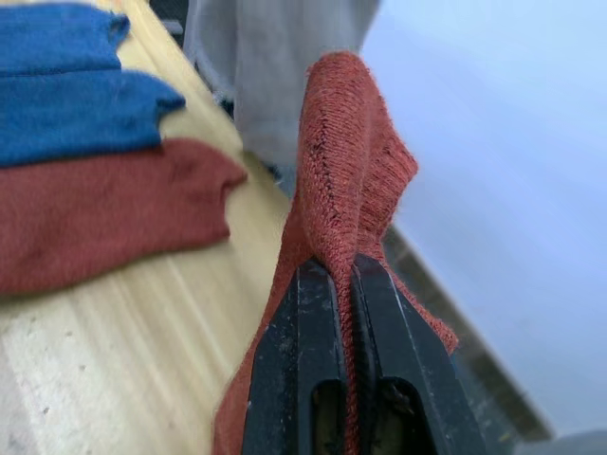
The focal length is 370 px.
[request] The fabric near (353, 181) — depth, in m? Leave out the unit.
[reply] 0.099
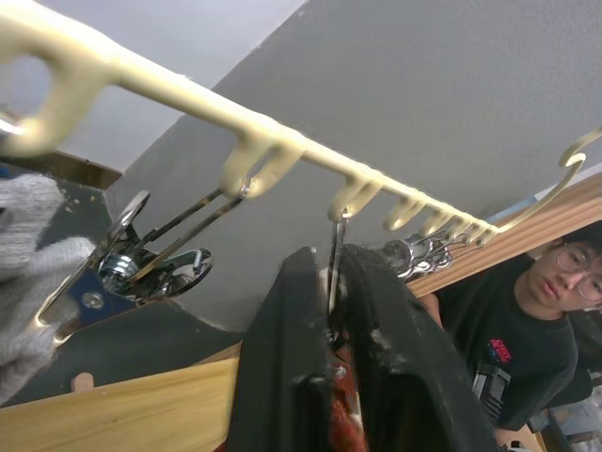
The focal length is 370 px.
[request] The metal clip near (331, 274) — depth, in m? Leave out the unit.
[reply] 0.088
